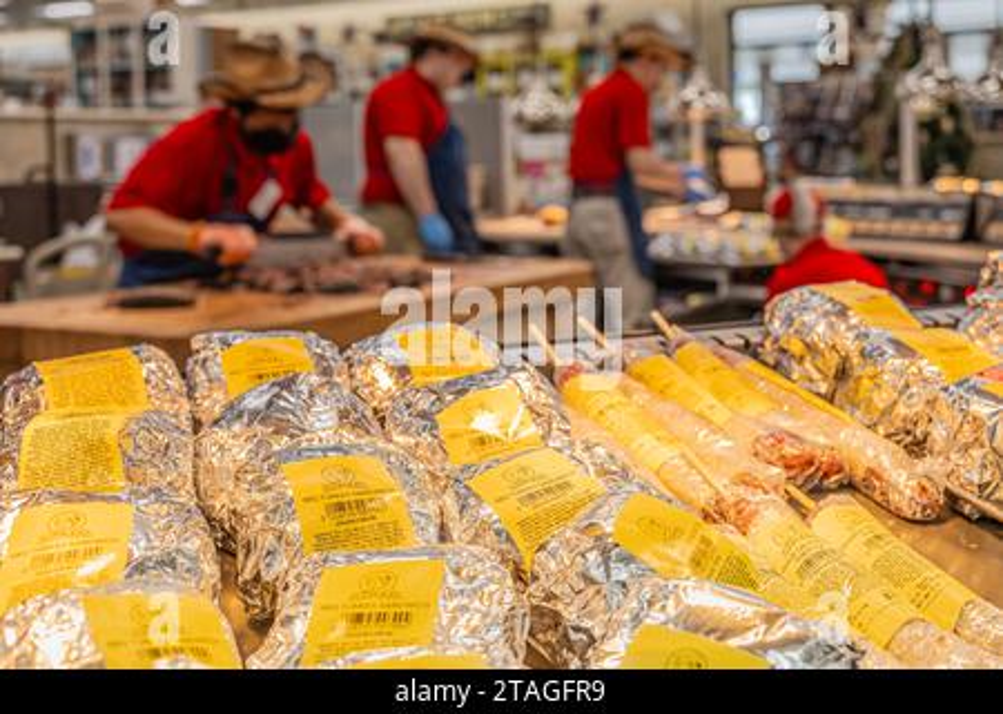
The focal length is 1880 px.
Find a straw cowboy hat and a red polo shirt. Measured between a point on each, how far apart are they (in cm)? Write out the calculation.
Straw cowboy hat: at (270, 76), depth ~ 491.1 cm
Red polo shirt: at (206, 166), depth ~ 487.1 cm
Difference in the image plane ~ 28.7 cm
Depth difference = 491.1 - 487.1 = 4.0 cm
Total distance = sqrt(difference in the image plane**2 + depth difference**2) = sqrt(28.7**2 + 4.0**2) = 29.0 cm
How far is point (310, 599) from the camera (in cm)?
226.5
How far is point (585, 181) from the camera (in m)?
6.797
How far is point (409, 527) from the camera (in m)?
2.416
